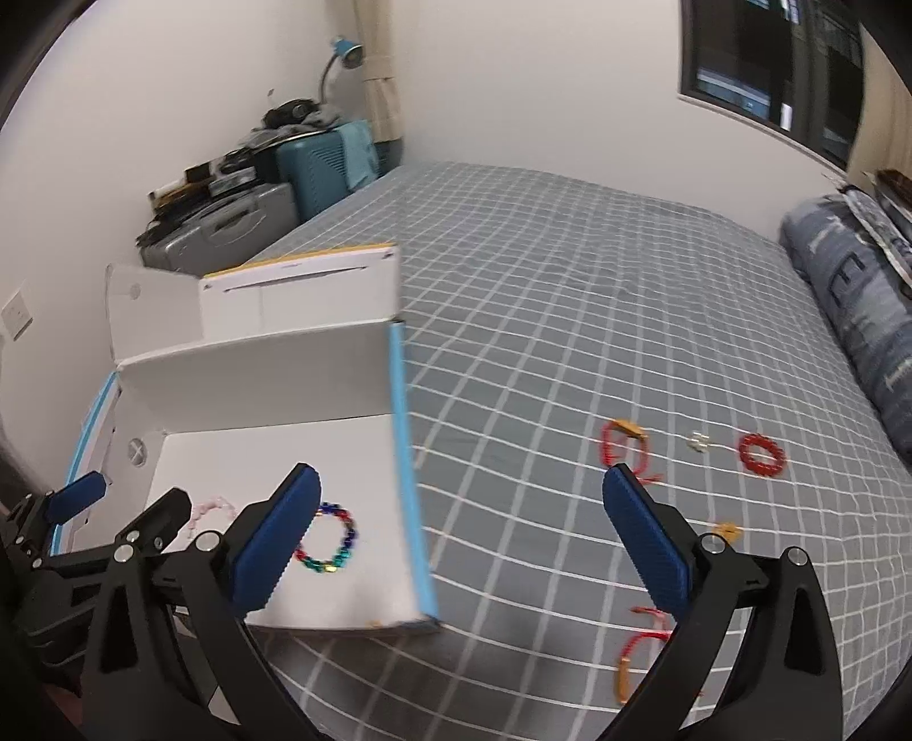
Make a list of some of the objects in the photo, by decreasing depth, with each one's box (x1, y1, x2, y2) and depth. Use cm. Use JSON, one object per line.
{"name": "red cord bracelet", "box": [601, 419, 661, 484], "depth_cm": 34.6}
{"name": "white cardboard box", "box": [52, 245, 437, 631], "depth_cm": 29.5}
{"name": "colorful bead bracelet", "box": [294, 502, 357, 573], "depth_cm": 25.6}

